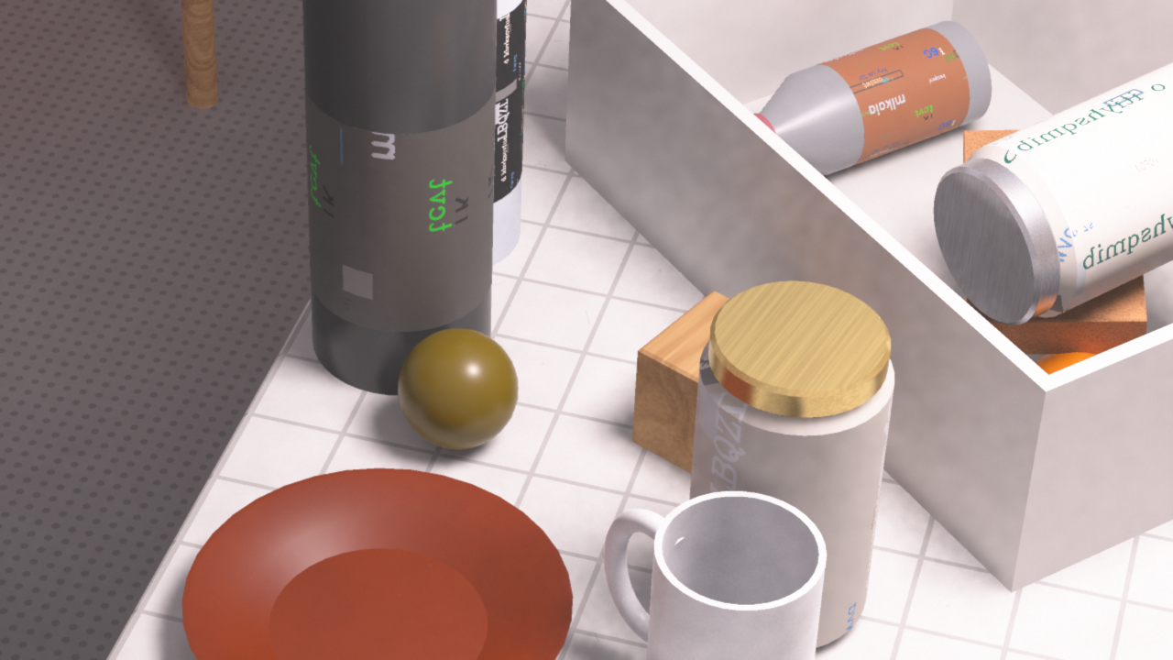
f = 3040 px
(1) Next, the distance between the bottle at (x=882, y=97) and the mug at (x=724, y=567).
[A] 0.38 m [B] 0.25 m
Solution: A
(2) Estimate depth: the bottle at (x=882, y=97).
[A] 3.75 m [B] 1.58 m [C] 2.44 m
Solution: B
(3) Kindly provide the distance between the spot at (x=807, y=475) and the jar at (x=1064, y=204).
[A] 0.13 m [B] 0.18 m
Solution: B
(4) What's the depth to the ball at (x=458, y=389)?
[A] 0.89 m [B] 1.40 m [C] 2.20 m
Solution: B
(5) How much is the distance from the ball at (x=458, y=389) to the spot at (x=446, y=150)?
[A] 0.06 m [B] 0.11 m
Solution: B
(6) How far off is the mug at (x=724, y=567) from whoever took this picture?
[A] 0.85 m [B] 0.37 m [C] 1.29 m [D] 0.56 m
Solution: C
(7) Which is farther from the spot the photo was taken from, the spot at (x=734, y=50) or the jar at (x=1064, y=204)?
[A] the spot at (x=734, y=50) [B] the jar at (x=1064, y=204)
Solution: A
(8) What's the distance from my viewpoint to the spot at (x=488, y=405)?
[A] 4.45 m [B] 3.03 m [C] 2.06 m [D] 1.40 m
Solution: D
